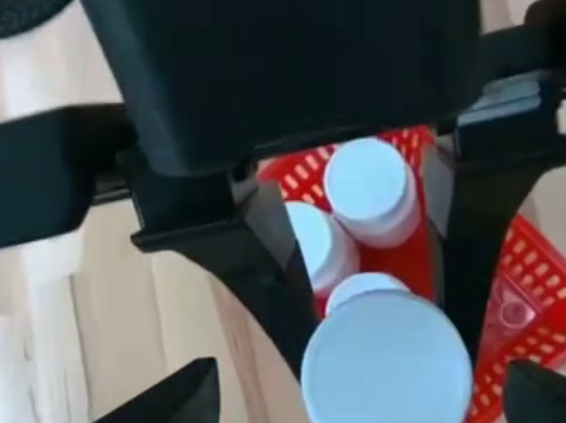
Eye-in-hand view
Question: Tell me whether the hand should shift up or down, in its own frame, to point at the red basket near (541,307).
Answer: down

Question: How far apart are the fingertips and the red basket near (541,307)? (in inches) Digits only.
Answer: 7.1

